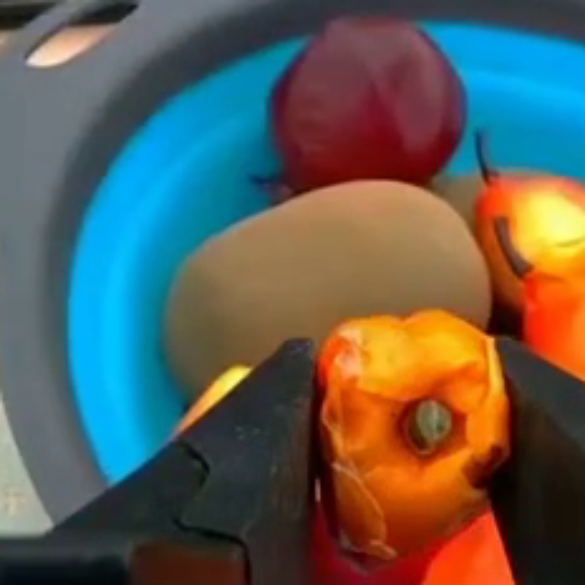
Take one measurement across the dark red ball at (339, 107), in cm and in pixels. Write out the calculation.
Real span: about 4.4 cm
Edges: (271, 111), (465, 101)
Span in pixels = sqrt((465 - 271)^2 + (111 - 101)^2) = 194 px
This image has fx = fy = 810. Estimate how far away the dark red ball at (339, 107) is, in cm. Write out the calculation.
Distance = focal length * real span / span in pixels = 810 * 4.4 / 194 = 18.4 cm
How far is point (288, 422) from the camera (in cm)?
7.8
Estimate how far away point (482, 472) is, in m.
0.090
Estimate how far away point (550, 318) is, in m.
0.144
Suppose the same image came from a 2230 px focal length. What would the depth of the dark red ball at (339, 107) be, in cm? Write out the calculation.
Distance = focal length * real span / span in pixels = 2230 * 4.4 / 194 = 50.6 cm
